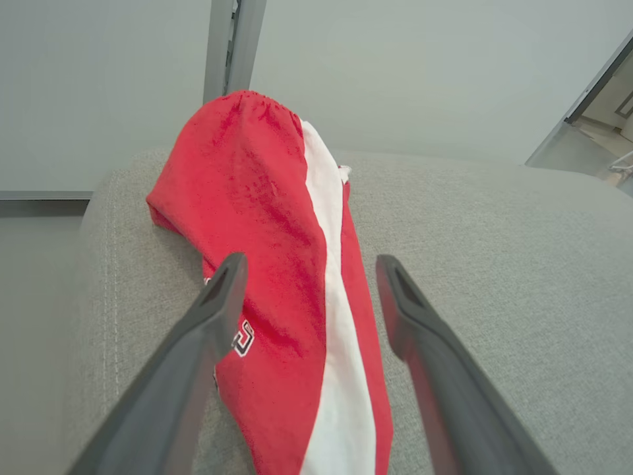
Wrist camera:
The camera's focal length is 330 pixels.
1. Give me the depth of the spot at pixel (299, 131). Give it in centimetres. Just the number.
25.9
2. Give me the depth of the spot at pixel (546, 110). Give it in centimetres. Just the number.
94.7
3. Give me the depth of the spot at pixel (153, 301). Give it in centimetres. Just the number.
21.4
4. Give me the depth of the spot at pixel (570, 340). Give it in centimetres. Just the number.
28.3
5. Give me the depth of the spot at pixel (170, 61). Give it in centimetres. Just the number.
51.2
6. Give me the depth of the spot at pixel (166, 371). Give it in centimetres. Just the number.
6.7
